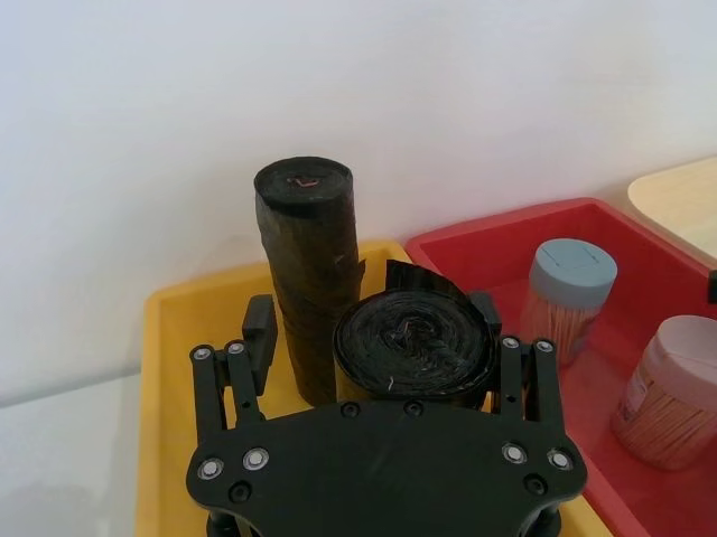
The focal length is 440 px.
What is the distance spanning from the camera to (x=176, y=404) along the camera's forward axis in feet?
0.803

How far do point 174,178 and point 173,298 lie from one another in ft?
0.265

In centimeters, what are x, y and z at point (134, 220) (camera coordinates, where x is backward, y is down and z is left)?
(-26.7, -2.5, 13.7)

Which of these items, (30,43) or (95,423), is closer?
(30,43)

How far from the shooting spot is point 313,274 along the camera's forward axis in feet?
0.681

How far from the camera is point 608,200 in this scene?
435 millimetres

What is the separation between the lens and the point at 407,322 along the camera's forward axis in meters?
0.147

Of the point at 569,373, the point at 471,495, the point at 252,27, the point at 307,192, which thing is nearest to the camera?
the point at 471,495

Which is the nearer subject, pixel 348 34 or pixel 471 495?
pixel 471 495

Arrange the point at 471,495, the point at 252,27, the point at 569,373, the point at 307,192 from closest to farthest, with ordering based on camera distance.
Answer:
the point at 471,495
the point at 307,192
the point at 252,27
the point at 569,373

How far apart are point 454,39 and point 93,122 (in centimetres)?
22.3

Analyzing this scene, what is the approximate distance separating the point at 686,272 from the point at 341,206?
0.828ft

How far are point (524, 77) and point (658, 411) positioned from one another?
23.8 centimetres

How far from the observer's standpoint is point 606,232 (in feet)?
1.156

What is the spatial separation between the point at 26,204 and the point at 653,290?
1.335 feet

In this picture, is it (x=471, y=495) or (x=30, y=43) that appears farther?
(x=30, y=43)

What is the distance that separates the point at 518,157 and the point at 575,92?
6.5 centimetres

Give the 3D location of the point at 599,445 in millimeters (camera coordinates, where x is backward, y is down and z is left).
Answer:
(-267, 113, -146)

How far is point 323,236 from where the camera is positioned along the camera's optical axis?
0.647 feet

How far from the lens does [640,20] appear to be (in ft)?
1.055

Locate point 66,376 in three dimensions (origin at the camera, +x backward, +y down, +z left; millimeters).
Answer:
(-312, 82, 210)

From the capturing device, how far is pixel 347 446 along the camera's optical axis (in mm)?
102

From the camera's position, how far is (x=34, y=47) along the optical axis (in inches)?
8.12
